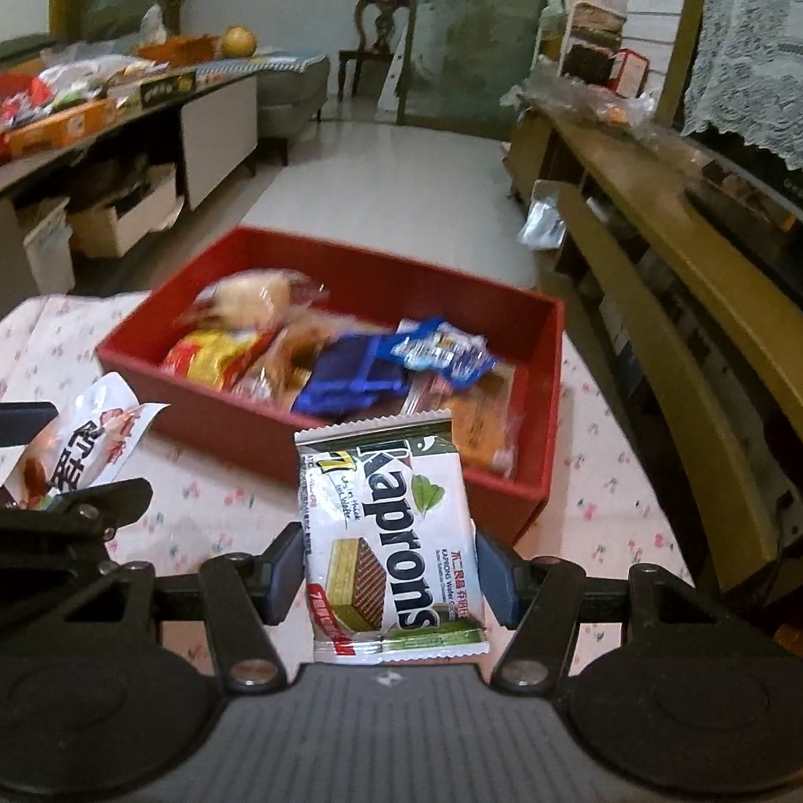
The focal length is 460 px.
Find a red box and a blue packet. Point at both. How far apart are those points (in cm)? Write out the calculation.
Red box: at (378, 288), depth ≈ 36.8 cm
Blue packet: at (437, 346), depth ≈ 31.0 cm
Gap across the image ≈ 7.3 cm
Depth gap = 36.8 - 31.0 = 5.8 cm
Distance = √(gap across the image² + depth gap²) = √(7.3² + 5.8²) = 9.3 cm
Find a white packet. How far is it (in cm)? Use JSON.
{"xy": [392, 584], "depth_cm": 13.1}
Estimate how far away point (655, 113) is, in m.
0.652
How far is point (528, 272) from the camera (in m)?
1.066
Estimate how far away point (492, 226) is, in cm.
124.0
